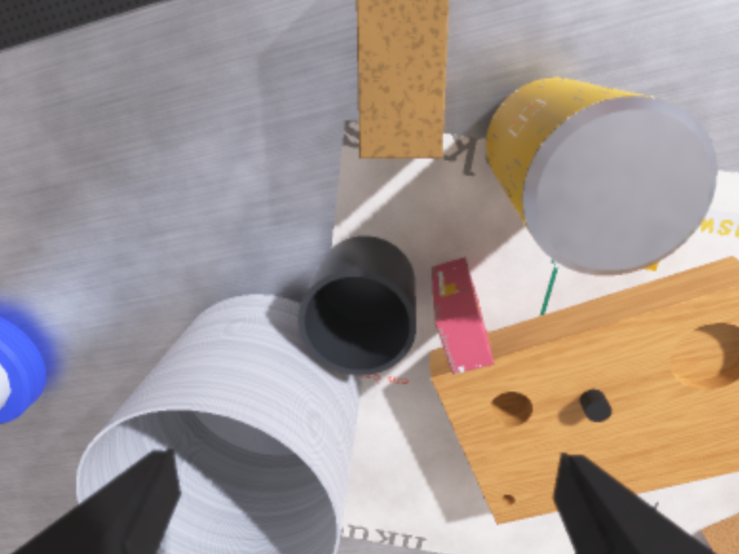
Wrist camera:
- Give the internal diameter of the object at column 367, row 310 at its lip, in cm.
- 5.9cm
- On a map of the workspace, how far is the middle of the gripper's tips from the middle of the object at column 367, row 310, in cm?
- 6.4cm
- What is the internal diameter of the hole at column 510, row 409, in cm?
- 2.7cm
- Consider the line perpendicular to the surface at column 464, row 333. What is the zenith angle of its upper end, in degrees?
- 0°
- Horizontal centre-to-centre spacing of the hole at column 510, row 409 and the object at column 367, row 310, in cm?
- 11.7cm
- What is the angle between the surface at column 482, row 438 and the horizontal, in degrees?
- 0°
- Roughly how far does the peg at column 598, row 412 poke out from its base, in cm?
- 1.2cm
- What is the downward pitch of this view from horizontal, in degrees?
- 66°
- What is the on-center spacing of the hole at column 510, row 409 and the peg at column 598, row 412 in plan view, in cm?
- 4.9cm
